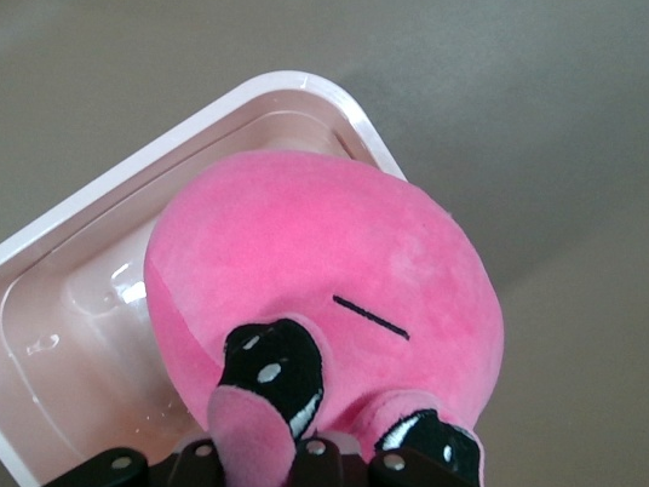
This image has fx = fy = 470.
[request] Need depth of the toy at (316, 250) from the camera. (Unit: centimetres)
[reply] ~18 centimetres
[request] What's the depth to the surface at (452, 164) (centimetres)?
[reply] ~45 centimetres
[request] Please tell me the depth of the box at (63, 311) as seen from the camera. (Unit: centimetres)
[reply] ~42 centimetres
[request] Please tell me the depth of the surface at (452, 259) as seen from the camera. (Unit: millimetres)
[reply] ~201 millimetres
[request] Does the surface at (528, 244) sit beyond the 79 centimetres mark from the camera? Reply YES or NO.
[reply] NO
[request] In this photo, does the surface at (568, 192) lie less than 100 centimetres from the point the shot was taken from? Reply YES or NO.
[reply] YES
